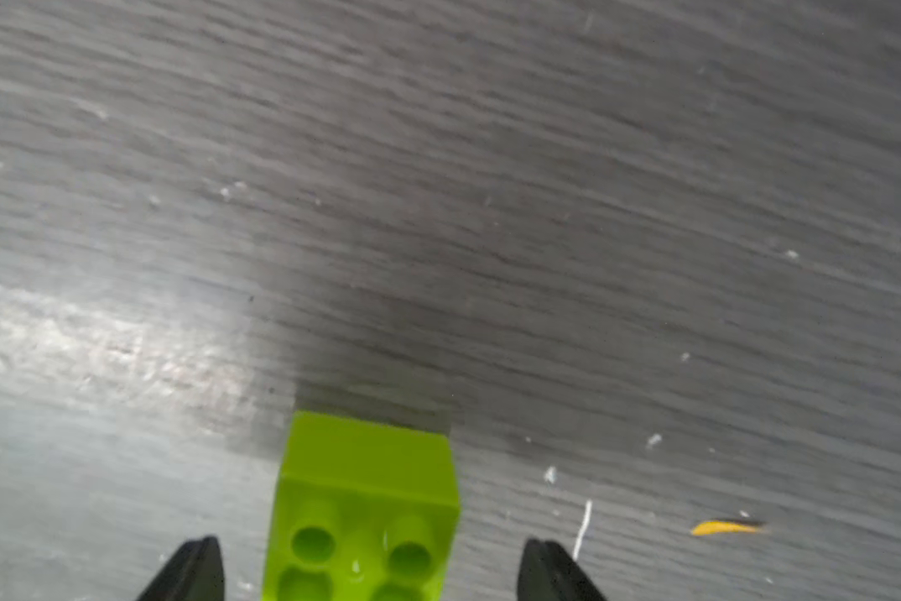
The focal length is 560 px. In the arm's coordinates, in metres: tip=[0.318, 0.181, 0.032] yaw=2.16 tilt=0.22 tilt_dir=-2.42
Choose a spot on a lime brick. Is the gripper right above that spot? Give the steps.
Lime brick: at (369, 502)
Going straight down, the gripper lands at: (387, 568)
Gap right in the image ≈ -0.003 m
Gap up in the image ≈ 0.012 m
Image right, in the arm's axes = (cos(yaw), sin(yaw)) = (cos(2.16), sin(2.16)) = (-0.556, 0.831)
Image up, in the arm's axes = (-sin(yaw), cos(yaw)) = (-0.831, -0.556)
Move = gap right × image right + gap up × image up = -0.003 × (-0.556, 0.831) + 0.012 × (-0.831, -0.556) = (-0.008, -0.009) m
Target = tip + move = (0.318, 0.181) + (-0.008, -0.009) = (0.310, 0.172) m
Distance to move = √((-0.008)² + (-0.009)²) = 0.012 m
Lined up (within 0.02 m)? 0.012 < 0.02, so yes
